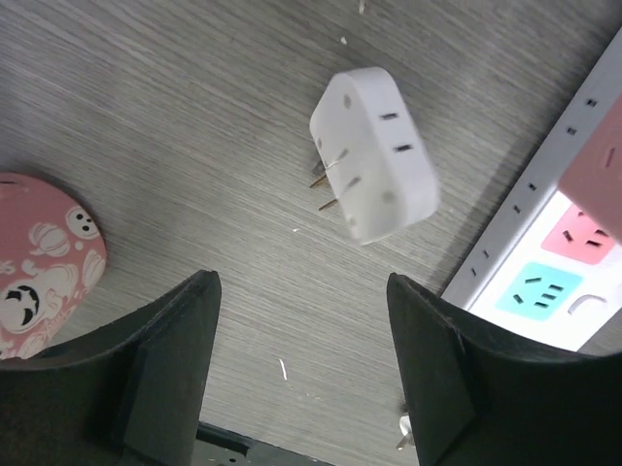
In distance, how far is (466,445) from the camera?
80 millimetres

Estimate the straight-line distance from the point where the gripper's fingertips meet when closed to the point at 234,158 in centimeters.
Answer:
8.6

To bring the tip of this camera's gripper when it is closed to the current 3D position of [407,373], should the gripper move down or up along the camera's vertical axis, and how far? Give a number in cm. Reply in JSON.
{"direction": "down", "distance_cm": 2.6}

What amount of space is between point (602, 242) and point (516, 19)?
111 millimetres

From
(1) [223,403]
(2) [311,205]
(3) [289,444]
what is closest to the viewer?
(2) [311,205]

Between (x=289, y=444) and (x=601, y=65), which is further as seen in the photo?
(x=289, y=444)

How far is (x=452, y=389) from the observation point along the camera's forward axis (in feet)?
0.282

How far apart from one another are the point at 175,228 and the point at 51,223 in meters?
0.062

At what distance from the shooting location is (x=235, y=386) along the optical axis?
11.91 inches

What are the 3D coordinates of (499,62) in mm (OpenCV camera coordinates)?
(84, -78, 170)

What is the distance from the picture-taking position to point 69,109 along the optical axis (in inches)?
7.50

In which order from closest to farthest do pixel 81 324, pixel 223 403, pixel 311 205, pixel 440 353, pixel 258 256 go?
pixel 440 353, pixel 311 205, pixel 258 256, pixel 81 324, pixel 223 403

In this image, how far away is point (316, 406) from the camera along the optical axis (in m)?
0.310

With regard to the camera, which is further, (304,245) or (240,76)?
(304,245)

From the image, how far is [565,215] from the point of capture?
0.174m

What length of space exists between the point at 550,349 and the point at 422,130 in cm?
13.6

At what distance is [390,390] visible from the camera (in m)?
0.295

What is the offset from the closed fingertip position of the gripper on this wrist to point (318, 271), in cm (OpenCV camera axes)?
(0.7, 0.4, 8.8)

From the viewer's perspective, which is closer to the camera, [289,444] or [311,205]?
[311,205]

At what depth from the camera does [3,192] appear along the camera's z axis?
18.1cm

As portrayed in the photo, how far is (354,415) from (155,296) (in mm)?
186

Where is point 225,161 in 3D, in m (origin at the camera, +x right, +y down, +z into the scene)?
(-0.045, -0.039, 0.202)

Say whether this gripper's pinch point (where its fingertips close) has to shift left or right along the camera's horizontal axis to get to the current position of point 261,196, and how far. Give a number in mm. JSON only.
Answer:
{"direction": "left", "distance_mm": 24}

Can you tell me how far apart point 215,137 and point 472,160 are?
0.132m

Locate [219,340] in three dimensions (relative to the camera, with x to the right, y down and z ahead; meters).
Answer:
(-0.067, 0.076, 0.274)

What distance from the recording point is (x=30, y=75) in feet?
0.599

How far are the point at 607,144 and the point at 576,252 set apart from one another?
6.0 cm
